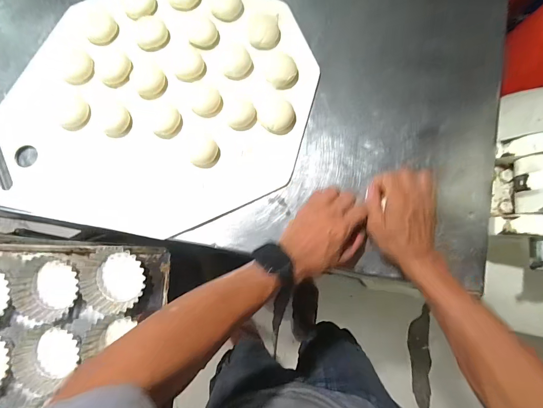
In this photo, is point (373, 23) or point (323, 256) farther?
point (373, 23)

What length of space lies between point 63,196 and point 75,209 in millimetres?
26

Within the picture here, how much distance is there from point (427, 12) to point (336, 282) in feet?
3.001

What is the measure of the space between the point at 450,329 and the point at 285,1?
523mm

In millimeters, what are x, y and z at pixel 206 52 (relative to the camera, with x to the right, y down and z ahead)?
(-100, -233, 466)

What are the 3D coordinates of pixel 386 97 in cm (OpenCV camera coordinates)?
(17.5, -16.2, 46.1)

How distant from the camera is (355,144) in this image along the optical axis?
17.90 inches

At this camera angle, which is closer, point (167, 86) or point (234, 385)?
point (167, 86)

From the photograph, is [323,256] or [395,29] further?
[395,29]

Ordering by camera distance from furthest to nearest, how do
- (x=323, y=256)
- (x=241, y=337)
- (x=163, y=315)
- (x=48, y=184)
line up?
(x=241, y=337)
(x=48, y=184)
(x=323, y=256)
(x=163, y=315)

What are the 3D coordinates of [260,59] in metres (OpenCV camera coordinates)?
(-0.016, -0.221, 0.462)

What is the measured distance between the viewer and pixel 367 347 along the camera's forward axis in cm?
118.9

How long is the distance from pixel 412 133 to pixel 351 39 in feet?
0.601

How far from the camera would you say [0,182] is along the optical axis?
444 millimetres

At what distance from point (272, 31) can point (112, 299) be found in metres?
0.483

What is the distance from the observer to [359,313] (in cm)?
118.7

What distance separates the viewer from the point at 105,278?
479 mm

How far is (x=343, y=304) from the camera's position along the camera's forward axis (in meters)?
1.179

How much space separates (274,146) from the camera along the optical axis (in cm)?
44.9

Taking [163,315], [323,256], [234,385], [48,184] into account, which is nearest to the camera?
[163,315]

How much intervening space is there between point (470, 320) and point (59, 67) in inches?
25.12

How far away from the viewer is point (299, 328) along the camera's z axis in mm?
1146

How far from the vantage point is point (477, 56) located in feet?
1.546
